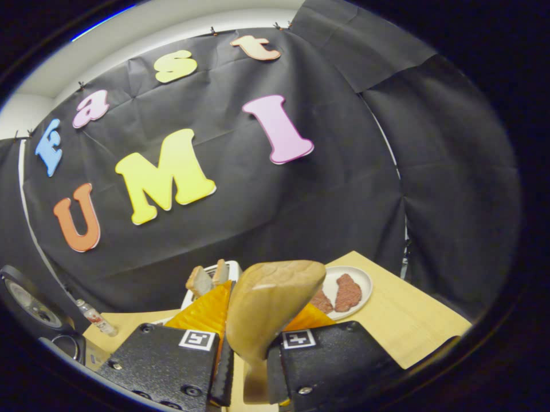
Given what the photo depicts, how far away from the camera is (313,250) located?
65.5 centimetres

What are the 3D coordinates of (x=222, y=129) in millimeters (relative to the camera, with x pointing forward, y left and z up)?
(589, 179, 315)

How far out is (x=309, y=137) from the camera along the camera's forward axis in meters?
0.626

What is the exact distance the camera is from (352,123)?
2.105ft

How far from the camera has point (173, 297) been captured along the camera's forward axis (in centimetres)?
55.5

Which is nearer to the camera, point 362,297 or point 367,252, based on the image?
point 362,297

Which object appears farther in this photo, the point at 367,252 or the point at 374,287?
the point at 367,252

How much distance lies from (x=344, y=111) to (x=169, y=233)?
0.864 m

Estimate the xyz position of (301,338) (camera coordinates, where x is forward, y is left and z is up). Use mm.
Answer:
(60, -14, -64)

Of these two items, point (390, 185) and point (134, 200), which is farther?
point (390, 185)

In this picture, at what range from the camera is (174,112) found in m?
0.549

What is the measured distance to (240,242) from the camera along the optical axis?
1.977 feet

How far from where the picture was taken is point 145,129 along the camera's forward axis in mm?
528

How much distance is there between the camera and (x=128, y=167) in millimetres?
521

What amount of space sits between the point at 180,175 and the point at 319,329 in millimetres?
638

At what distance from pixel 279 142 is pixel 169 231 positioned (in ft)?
1.712

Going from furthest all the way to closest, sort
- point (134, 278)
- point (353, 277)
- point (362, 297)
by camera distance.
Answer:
point (134, 278) > point (353, 277) > point (362, 297)

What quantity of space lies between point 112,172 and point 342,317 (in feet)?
2.935

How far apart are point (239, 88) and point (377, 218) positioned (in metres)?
0.816

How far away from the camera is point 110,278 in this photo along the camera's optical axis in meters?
0.476

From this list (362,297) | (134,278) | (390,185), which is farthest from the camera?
(390,185)

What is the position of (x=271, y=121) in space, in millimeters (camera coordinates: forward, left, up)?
(598, 1, 342)

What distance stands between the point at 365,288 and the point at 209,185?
1.876 ft
